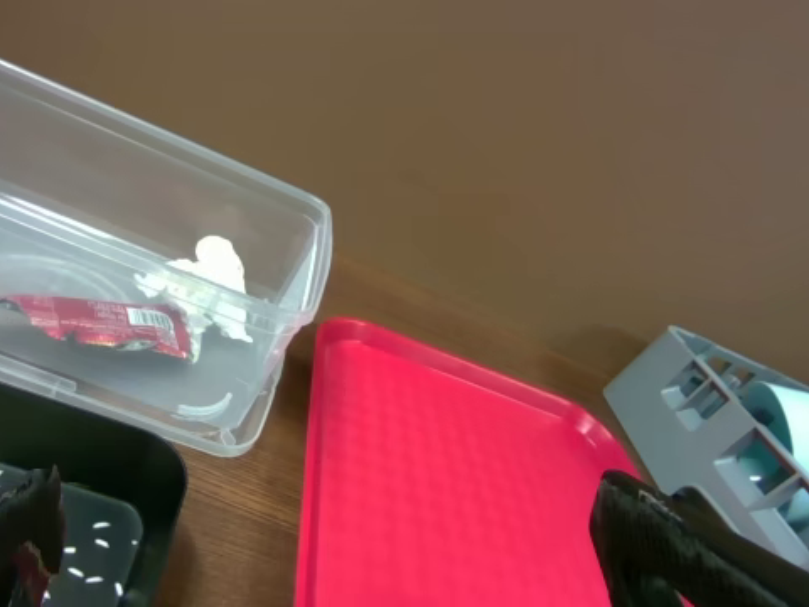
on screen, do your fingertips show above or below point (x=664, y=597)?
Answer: above
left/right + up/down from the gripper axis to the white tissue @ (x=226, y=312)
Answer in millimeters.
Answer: left: 51 mm, down: 51 mm
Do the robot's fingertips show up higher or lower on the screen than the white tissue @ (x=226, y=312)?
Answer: lower
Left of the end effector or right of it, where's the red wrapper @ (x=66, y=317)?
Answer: left
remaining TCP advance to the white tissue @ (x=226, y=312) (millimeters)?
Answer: 171 mm
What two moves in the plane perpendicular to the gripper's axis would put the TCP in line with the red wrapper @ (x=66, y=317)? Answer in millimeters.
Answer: left: 150 mm, down: 70 mm
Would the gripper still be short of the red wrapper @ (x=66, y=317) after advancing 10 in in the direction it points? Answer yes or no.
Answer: no
